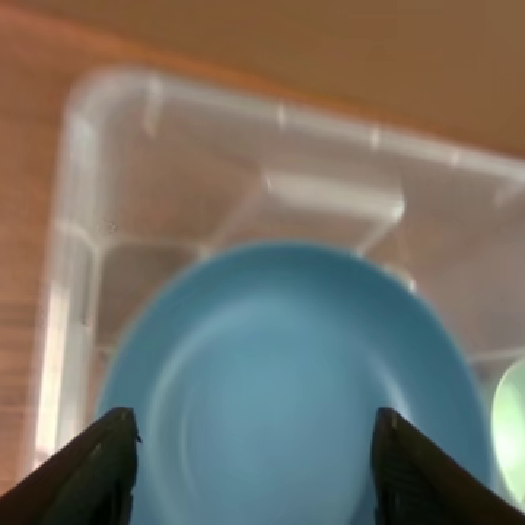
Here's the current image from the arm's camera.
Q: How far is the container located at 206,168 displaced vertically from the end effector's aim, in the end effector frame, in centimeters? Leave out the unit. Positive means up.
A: 1.0
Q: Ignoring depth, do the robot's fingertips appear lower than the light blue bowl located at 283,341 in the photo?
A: yes
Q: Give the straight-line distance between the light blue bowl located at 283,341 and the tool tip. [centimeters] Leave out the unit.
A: 19.0
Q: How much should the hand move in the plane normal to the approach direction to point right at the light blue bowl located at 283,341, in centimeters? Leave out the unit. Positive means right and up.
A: 1.5, -9.5
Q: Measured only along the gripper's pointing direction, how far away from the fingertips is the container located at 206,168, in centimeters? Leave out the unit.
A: 16.6
